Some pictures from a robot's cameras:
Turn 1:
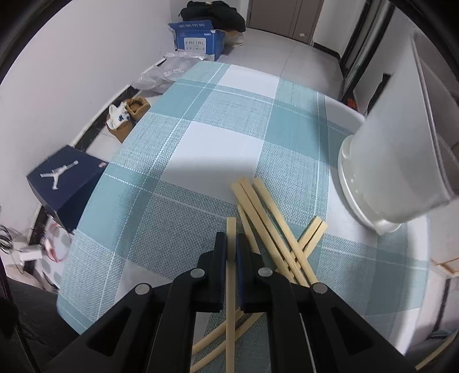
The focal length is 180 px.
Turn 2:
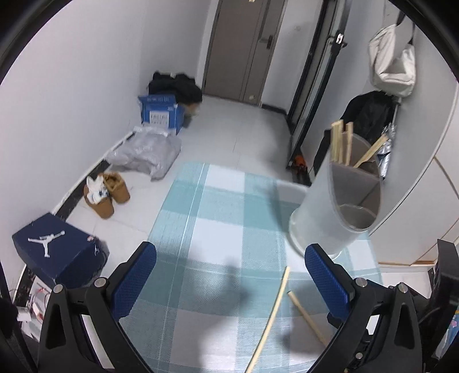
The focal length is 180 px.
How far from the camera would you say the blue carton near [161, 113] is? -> 111.3 cm
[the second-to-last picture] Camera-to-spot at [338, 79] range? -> 107.4 cm
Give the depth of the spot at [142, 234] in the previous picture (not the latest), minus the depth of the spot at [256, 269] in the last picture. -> -10.9 cm
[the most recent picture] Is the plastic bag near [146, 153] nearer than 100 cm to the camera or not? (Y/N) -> Y
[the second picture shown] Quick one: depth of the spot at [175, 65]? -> 133.0 cm
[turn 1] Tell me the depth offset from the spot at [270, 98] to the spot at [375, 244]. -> -5.9 cm
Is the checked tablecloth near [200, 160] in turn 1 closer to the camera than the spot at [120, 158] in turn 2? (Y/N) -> Y
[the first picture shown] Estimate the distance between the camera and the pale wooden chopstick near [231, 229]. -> 12.3 cm
